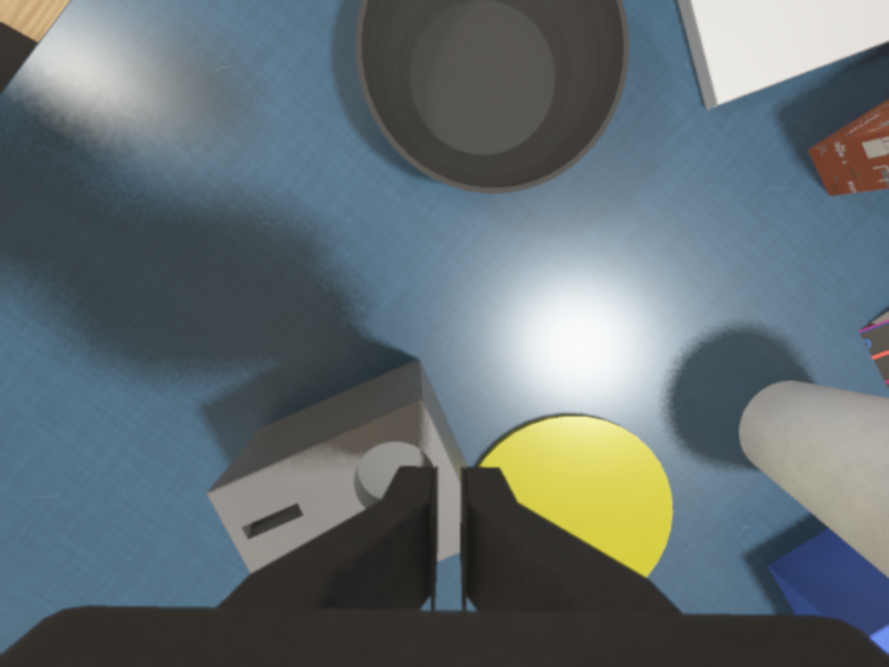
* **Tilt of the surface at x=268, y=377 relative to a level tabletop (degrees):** 0
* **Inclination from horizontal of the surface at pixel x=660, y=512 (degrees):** 0
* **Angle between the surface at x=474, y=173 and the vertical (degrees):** 31
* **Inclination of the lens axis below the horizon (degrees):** 80
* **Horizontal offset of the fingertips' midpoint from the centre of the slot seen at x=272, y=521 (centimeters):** 6.2
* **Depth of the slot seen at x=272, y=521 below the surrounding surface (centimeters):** 0.9
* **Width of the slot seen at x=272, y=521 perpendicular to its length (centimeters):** 0.5
